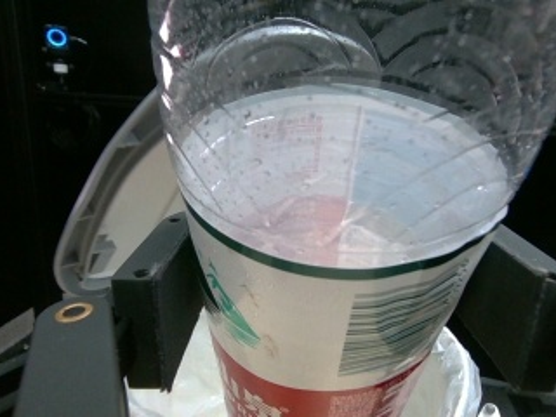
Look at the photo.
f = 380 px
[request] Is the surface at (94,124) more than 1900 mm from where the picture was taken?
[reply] No.
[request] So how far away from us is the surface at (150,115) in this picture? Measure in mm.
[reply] 145 mm.
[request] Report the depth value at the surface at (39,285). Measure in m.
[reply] 1.500 m.
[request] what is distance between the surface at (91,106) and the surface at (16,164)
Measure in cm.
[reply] 34.7 cm.
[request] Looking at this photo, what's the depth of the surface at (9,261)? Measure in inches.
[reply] 55.6 in.
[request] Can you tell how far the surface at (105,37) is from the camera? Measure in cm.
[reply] 130.3 cm.
